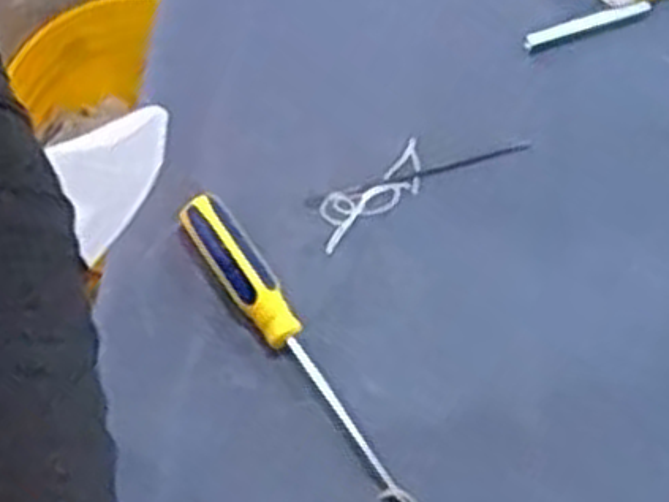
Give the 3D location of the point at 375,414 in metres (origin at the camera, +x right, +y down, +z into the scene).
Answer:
(0.026, 0.102, 0.754)

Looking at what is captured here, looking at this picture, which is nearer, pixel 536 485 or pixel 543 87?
pixel 536 485

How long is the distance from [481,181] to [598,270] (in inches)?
4.03

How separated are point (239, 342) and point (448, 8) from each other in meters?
0.330

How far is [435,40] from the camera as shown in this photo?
918 mm

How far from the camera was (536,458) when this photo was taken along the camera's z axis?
0.755 metres

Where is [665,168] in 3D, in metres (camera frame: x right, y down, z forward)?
(0.237, -0.059, 0.850)

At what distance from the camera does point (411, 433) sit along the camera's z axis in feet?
2.467

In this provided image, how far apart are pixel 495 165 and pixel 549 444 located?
204 mm

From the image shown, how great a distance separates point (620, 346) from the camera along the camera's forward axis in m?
0.789

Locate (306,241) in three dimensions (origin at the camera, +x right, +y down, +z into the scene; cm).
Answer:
(-2.0, -0.7, 80.8)

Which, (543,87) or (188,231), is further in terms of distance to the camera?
(543,87)

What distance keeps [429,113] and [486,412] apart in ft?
0.765

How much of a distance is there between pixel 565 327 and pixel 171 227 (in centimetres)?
27.1

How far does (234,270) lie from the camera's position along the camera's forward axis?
2.526 ft

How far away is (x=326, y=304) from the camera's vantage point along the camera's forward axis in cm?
78.6

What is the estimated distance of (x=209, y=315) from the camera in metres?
0.780

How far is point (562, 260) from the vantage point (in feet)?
2.676

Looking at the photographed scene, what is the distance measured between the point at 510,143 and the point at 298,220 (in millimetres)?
167

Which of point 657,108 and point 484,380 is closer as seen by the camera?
point 484,380

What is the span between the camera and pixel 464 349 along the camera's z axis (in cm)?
78.5
